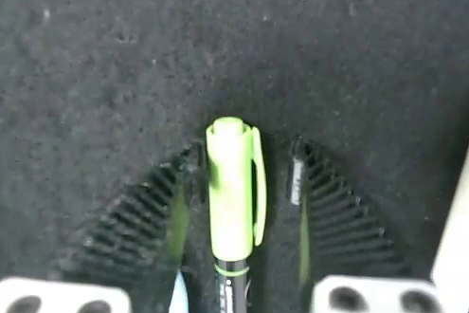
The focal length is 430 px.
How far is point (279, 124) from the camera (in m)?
0.118
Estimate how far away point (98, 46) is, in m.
0.111
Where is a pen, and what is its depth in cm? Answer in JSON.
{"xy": [233, 142], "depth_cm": 11.5}
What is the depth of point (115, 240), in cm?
9.2
